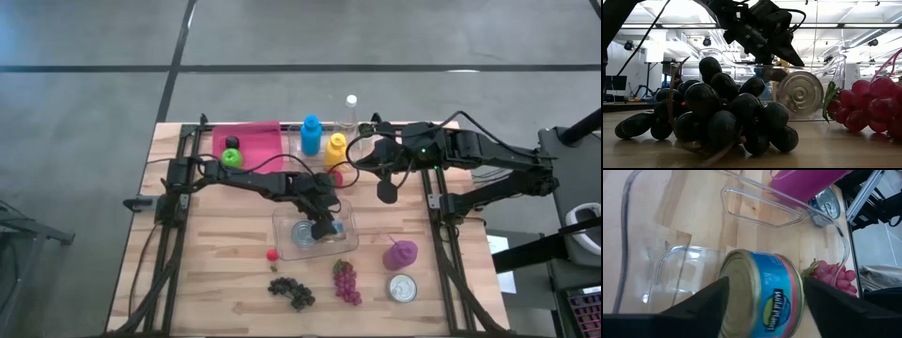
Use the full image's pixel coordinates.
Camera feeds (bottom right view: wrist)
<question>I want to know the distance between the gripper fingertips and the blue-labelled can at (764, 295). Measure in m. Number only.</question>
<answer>0.014</answer>
